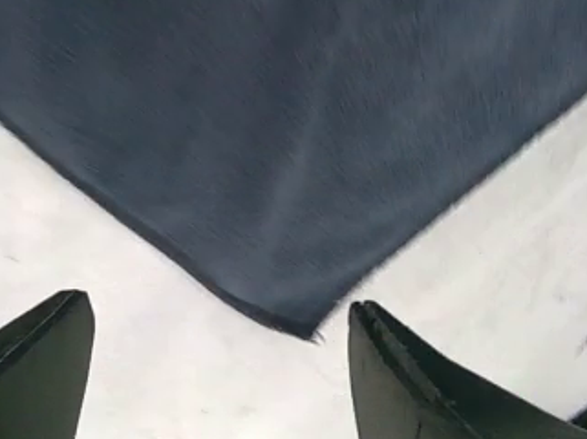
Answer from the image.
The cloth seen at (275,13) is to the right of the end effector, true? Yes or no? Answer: yes
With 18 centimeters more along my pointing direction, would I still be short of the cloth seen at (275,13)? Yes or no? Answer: no
